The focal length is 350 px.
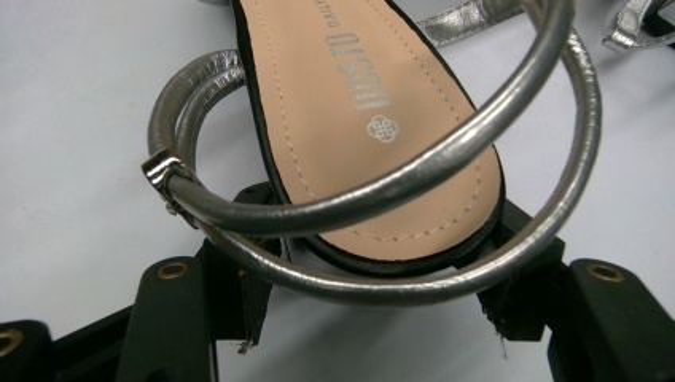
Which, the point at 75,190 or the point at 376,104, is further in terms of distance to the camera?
the point at 75,190

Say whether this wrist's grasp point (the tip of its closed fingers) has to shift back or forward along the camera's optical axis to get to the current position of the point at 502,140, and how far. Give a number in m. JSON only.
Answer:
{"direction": "forward", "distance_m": 0.030}

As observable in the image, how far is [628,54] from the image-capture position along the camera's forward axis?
171 millimetres

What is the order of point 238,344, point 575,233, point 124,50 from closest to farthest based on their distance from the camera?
1. point 238,344
2. point 575,233
3. point 124,50

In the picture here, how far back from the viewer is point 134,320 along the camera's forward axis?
0.176 feet

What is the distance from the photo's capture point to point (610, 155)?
0.143m

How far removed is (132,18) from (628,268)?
0.229m

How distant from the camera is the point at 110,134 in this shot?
13.2 cm

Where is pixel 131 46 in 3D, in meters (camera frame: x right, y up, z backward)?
(-0.090, 0.063, -0.151)

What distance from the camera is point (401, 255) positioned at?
0.067 meters

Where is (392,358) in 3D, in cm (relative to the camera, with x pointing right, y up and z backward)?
(1.7, -5.1, -10.4)

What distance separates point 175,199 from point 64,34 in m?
0.145

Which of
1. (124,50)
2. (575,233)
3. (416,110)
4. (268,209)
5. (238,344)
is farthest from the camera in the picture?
(124,50)

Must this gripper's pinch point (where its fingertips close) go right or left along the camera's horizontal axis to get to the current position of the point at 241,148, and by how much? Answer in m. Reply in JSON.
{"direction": "left", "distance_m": 0.047}

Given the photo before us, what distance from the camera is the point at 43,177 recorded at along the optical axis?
12.3 centimetres

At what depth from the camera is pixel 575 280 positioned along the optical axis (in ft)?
0.204

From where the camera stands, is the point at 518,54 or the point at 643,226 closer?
the point at 643,226

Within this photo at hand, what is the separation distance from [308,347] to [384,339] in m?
0.024

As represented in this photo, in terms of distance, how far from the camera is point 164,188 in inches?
2.53

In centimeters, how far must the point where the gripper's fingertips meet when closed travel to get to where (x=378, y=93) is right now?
4.2

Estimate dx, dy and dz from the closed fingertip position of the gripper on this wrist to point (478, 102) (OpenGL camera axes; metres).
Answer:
(0.052, 0.045, -0.038)

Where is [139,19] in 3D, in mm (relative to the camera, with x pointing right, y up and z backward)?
(-91, 79, -158)

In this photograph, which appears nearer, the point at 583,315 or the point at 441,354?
the point at 583,315

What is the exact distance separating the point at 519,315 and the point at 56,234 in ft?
0.458

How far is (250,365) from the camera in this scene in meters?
0.102

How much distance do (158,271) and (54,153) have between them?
99 millimetres

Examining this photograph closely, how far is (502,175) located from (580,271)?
0.024m
